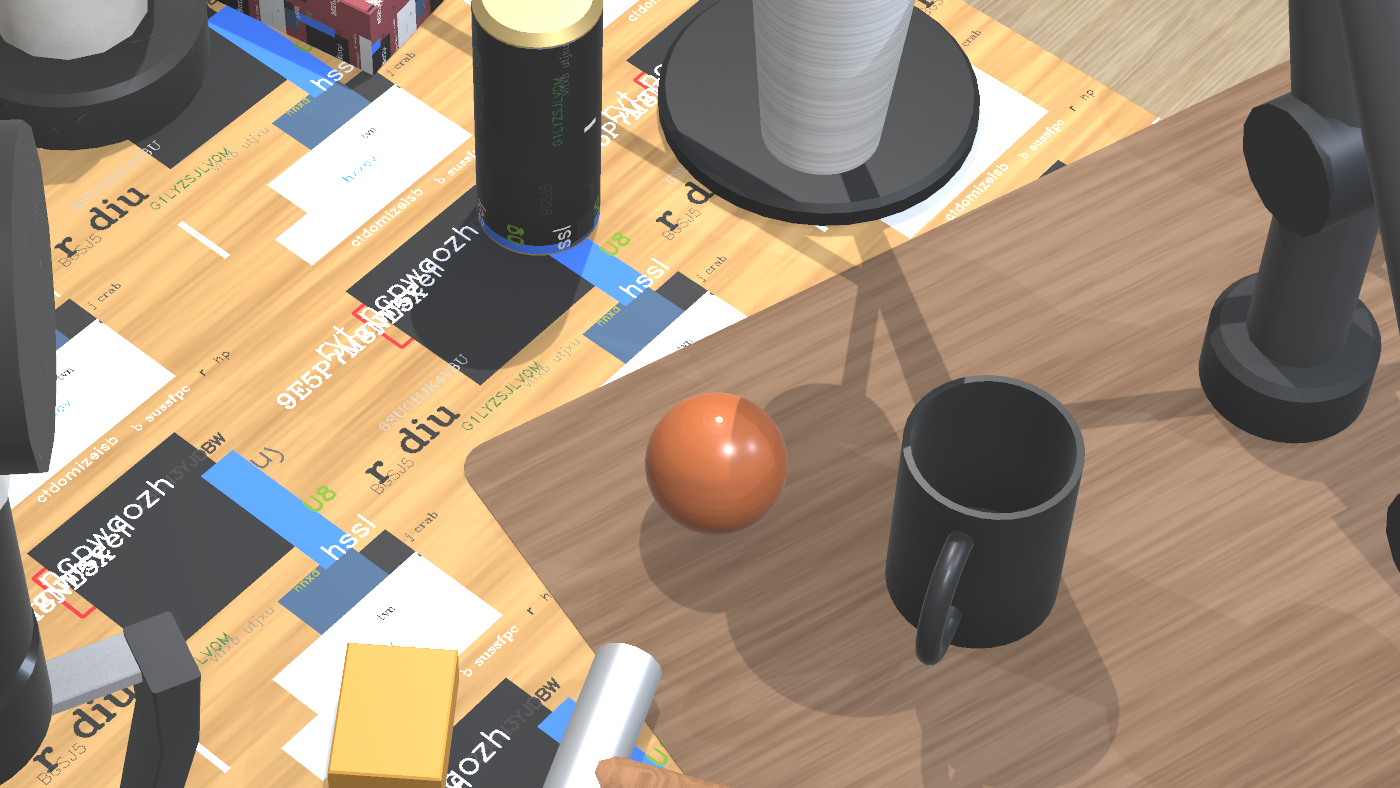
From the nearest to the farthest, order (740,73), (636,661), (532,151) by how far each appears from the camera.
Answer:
(636,661) < (532,151) < (740,73)

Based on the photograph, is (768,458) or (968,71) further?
(968,71)

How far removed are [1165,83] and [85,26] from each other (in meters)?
1.40

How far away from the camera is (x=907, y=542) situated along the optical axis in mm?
1278

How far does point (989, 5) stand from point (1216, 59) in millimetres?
189

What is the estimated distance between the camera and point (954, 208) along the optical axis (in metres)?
1.45

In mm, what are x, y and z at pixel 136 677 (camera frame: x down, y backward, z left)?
(85, -995, 168)

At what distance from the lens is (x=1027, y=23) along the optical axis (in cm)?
271.1

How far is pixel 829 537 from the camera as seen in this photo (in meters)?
1.33

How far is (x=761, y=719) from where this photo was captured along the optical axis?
1280mm

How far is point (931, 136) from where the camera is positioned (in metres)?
1.46

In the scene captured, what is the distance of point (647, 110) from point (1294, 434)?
0.32m

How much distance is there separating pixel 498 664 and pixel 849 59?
0.889 ft

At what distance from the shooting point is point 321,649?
1294 millimetres

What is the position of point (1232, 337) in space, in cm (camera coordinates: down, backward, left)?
(-2.3, -136.2, -21.8)

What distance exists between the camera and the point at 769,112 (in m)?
1.28

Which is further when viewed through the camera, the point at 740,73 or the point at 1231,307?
the point at 740,73
